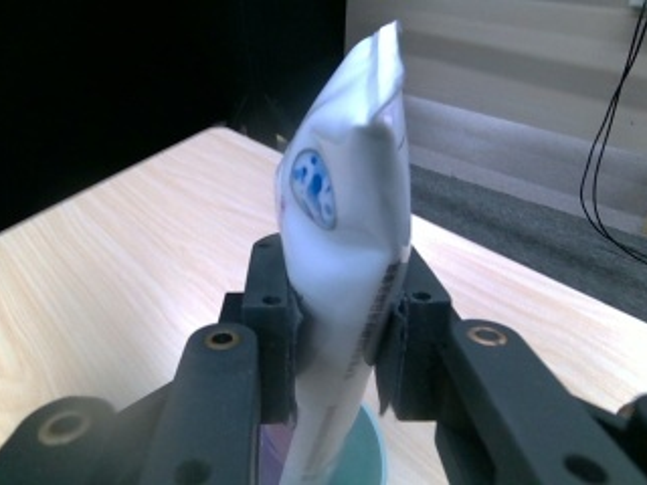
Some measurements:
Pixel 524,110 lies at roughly 128.1 centimetres from the camera.
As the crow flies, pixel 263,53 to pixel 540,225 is 94.2 centimetres.
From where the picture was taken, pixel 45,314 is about 36.6 centimetres away.
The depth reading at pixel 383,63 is 7.0 centimetres.
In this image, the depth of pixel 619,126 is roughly 115.5 centimetres.
